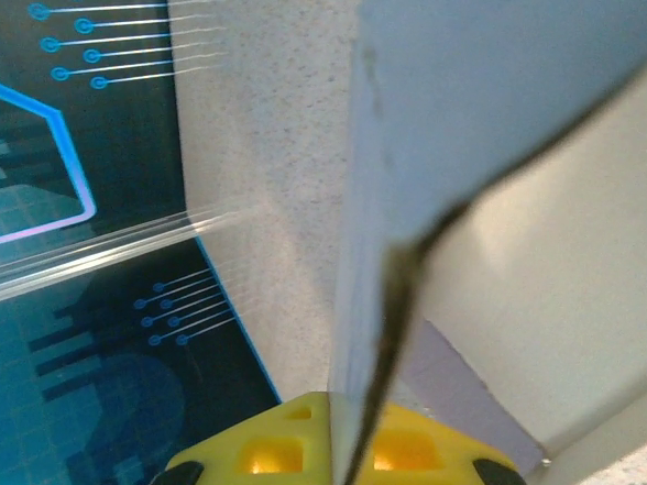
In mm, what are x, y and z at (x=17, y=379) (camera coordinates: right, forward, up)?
(-459, 640, -206)

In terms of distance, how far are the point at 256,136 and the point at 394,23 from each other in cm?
20.9

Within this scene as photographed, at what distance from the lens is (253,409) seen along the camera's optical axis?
0.69 meters

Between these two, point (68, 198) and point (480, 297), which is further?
point (68, 198)

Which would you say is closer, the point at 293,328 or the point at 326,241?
the point at 326,241

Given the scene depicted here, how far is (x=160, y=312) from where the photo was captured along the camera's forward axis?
2.436 ft

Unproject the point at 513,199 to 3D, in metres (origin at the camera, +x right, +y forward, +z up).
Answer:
(0.077, 0.173, 0.017)

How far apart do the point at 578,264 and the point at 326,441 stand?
0.431 ft

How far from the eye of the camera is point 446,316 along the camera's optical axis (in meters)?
0.23

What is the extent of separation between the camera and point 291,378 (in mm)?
555

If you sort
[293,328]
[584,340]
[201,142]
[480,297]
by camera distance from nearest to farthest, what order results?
[584,340] < [480,297] < [293,328] < [201,142]

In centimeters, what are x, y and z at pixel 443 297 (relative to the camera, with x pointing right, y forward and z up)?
(6.5, 23.2, -3.0)

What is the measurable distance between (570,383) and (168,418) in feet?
2.04

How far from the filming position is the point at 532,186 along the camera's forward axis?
164 mm

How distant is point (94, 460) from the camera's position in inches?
23.75

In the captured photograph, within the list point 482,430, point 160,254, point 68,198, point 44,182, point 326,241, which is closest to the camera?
point 482,430

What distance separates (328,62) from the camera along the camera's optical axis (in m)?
0.25

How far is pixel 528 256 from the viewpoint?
0.575 feet

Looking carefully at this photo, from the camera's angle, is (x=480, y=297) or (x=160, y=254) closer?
(x=480, y=297)

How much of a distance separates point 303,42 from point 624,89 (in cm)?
19.2

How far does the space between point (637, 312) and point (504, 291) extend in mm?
55

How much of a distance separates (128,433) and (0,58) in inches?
20.11

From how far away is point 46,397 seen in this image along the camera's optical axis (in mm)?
636
